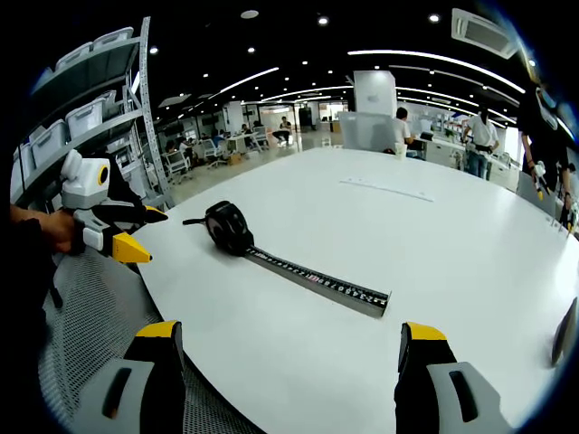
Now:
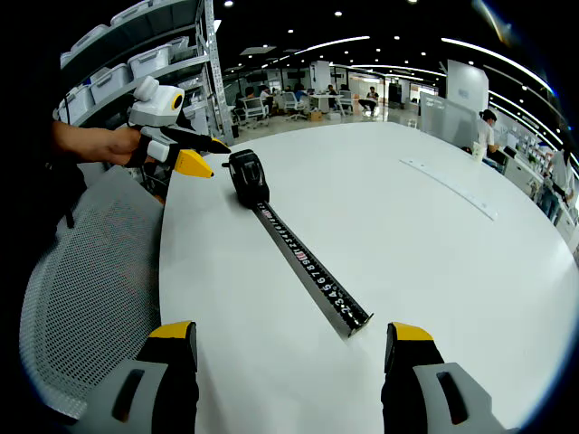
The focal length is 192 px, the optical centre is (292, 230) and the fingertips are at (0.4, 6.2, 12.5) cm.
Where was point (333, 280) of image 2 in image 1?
[349, 285]
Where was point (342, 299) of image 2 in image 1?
[363, 294]
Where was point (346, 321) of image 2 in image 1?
[377, 305]
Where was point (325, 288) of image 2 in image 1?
[347, 292]
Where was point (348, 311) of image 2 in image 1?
[373, 299]
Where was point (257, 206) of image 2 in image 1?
[247, 252]
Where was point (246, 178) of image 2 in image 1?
[233, 228]
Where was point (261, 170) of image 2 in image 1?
[243, 218]
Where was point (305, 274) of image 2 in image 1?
[324, 290]
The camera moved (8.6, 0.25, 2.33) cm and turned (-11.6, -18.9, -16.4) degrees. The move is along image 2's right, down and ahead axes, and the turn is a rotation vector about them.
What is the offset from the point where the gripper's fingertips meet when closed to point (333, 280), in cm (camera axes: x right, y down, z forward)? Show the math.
Match in image 1: (349, 285)
Lens distortion: small
With the camera's turn undone = (349, 285) rotated by (11.6, 18.9, 16.4) degrees = (407, 275)
Parallax in x = 407 - 333 = 74 px
Pixels from centre = 407 - 292 = 115 px
Depth = (focal length × move right - pixels from centre × move ahead) / parallax = (192 × 8.6 - 115 × 2.33) / 74 = (1651.2 - 267.95) / 74 = 1383.25 / 74 = 18.7 cm
Right of the camera ≈ 4.1 cm
Down from the camera ≈ 5.0 cm
From the fingertips = (right, down, depth) - fingertips = (4.1, 5.0, 18.7) - (0.4, 6.2, 12.5) = (3.7, -1.2, 6.2) cm
Between the fingers? no
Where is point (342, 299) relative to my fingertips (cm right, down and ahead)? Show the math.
Match in image 1: (363, 294)
Lens distortion: small
With the camera's turn undone = (363, 294) rotated by (11.6, 18.9, 16.4) degrees = (420, 289)
Parallax in x = 420 - 342 = 78 px
Pixels from centre = 420 - 292 = 128 px
Depth = (focal length × move right - pixels from centre × move ahead) / parallax = (192 × 8.6 - 128 × 2.33) / 78 = (1651.2 - 298.24) / 78 = 1352.96 / 78 = 17.3 cm
Right of the camera ≈ 4.8 cm
Down from the camera ≈ 6.7 cm
From the fingertips = (right, down, depth) - fingertips = (4.8, 6.7, 17.3) - (0.4, 6.2, 12.5) = (4.4, 0.5, 4.8) cm
Between the fingers? no
